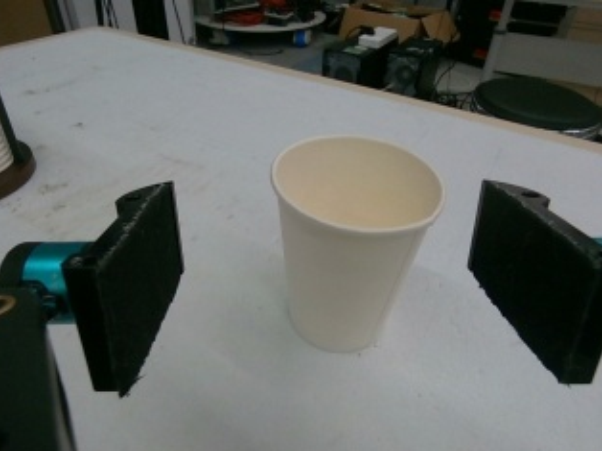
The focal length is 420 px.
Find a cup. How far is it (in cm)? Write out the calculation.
Position in the image: (359, 190)
Edge pixels: (351, 137), (376, 339)
Span in the image = √((376 - 351)² + (339 - 137)²) = 204 px
True span ≈ 10.1 cm
Distance from the camera = focal length · true span / span in the image = 420 · 10.1 / 204 = 20.8 cm
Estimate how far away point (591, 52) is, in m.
1.578
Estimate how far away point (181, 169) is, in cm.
34.9
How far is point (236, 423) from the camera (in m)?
0.184
